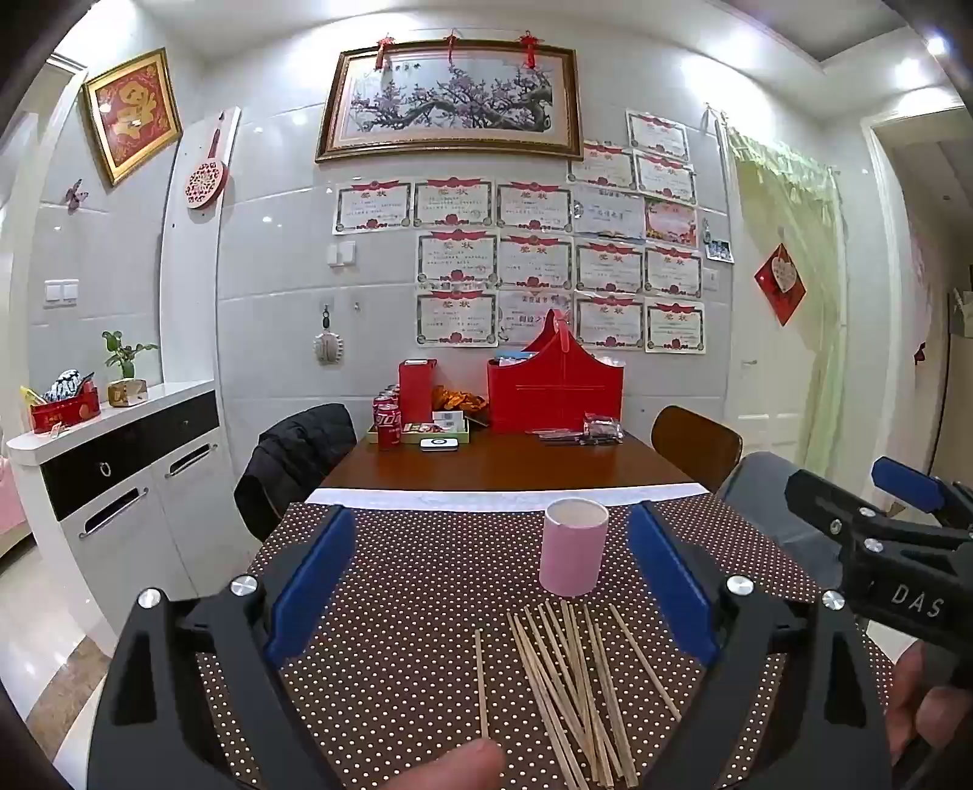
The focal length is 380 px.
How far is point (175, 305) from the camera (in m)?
1.10
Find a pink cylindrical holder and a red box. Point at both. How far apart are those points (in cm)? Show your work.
Pink cylindrical holder: at (569, 569), depth ~ 42.6 cm
Red box: at (548, 391), depth ~ 110.7 cm
Offset across the image ~ 25.9 cm
Depth offset = 110.7 - 42.6 = 68.1 cm
Straight-line distance = sqrt(offset across the image**2 + depth offset**2) = sqrt(25.9**2 + 68.1**2) = 72.9 cm
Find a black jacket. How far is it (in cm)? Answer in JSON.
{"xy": [305, 445], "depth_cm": 83.5}
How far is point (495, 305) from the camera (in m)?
1.24
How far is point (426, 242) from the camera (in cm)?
117.6
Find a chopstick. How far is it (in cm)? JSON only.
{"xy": [616, 612], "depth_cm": 39.1}
